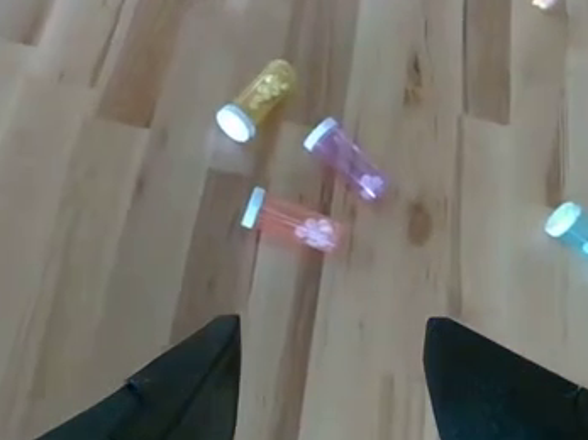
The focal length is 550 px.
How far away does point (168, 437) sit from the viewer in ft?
0.198

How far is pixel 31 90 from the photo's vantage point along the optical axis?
372mm

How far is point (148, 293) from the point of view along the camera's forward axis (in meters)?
0.339

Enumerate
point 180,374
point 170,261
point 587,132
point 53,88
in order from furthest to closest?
1. point 587,132
2. point 53,88
3. point 170,261
4. point 180,374

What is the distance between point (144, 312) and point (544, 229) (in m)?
0.290

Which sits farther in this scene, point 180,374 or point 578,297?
point 578,297

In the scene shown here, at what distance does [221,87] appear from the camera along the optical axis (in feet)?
1.308

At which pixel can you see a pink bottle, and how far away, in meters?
(344, 159), 0.391 meters

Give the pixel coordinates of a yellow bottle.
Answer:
[255,100]

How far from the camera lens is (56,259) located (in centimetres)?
33.6

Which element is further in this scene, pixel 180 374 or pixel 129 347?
pixel 129 347

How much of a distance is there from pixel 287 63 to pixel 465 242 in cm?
18.4

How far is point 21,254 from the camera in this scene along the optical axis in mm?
333

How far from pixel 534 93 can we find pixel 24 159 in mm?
385

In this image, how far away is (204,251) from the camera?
354 mm

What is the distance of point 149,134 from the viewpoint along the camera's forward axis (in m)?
0.376

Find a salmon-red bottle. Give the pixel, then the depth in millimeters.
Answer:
(290, 222), 370 millimeters

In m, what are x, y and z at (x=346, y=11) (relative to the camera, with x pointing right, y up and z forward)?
(0.042, 0.166, 0.444)

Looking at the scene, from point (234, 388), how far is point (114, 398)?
31 millimetres

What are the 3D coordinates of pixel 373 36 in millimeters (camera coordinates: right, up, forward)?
(63, 144, 439)
